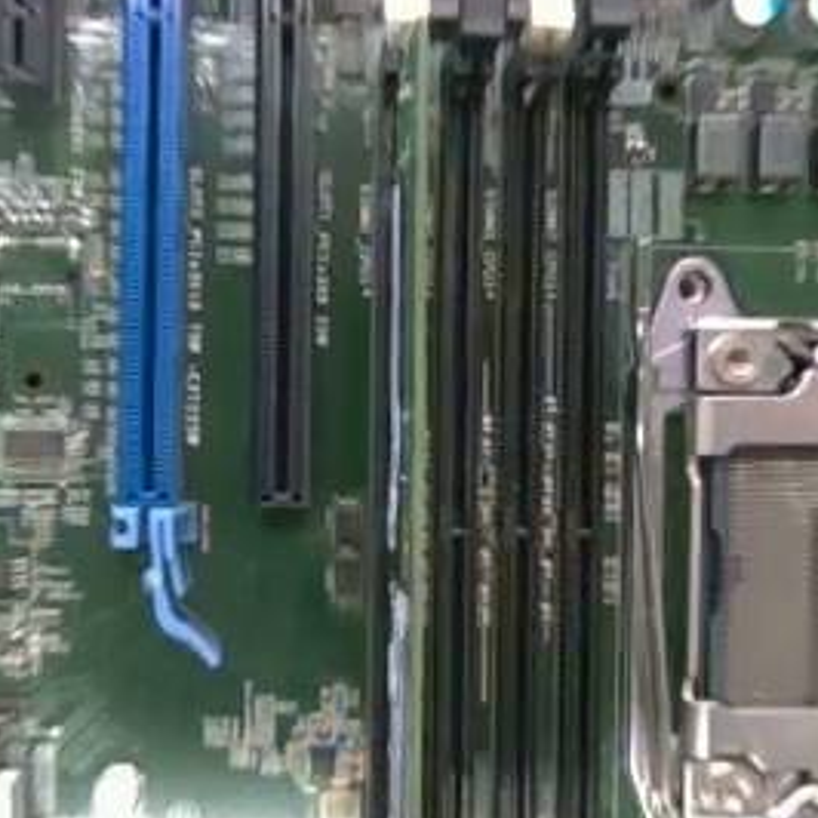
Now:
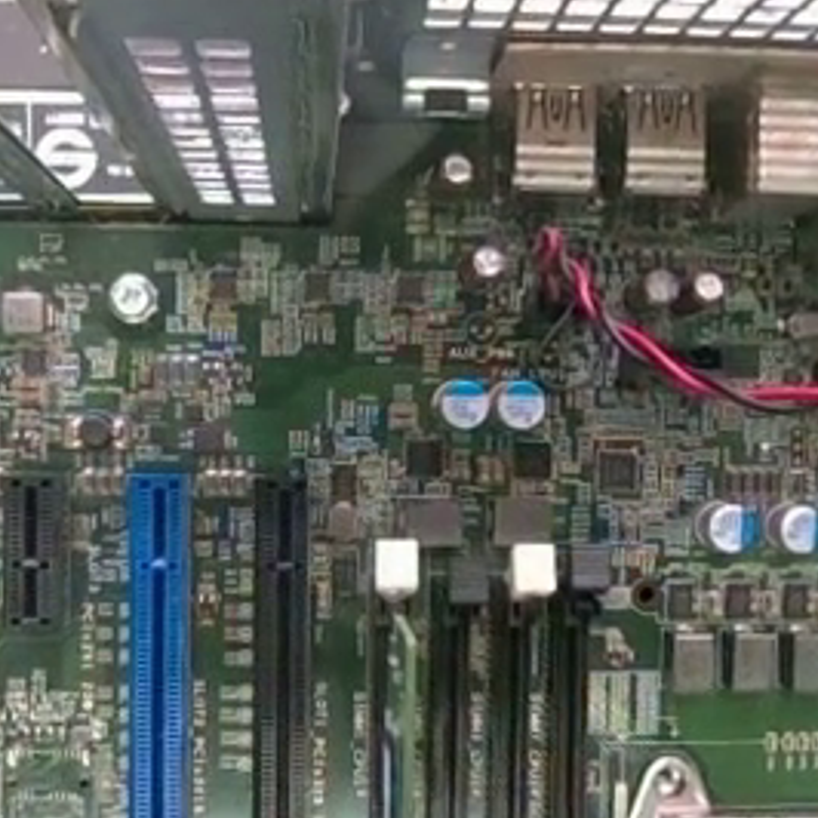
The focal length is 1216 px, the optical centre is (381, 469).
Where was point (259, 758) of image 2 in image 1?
[259, 252]
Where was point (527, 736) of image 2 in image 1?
[543, 235]
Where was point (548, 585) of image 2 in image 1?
[567, 23]
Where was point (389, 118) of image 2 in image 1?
out of view
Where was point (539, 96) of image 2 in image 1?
out of view
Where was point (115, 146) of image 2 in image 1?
out of view
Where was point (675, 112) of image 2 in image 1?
out of view
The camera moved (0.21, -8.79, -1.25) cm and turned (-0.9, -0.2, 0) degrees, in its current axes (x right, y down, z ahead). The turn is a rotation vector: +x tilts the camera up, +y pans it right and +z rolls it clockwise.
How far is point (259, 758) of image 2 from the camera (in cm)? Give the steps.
Match in image 1: (259, 252)
Lens distortion: small
Corrected for the turn = (259, 252) rotated by (0.9, 0.2, 0) degrees = (263, 232)
Shift in y = 232 − 758 = -526 px
Pixels from centre = 232 − 469 = -237 px
Depth = (focal length × move down − pixels from centre × move ahead) ÷ shift = (1216 × (-8.79) − (-237) × (-1.25)) ÷ (-526) = (-10688.64 − 296.25) ÷ (-526) = -10984.89 ÷ (-526) = 20.9 cm
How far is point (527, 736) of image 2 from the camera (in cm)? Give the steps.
Match in image 1: (543, 235)
Lens distortion: small
Corrected for the turn = (543, 235) rotated by (0.9, 0.2, 0) degrees = (548, 215)
Shift in y = 215 − 736 = -521 px
Pixels from centre = 215 − 469 = -254 px
Depth = (focal length × move down − pixels from centre × move ahead) ÷ shift = (1216 × (-8.79) − (-254) × (-1.25)) ÷ (-521) = (-10688.64 − 317.5) ÷ (-521) = -11006.14 ÷ (-521) = 21.1 cm
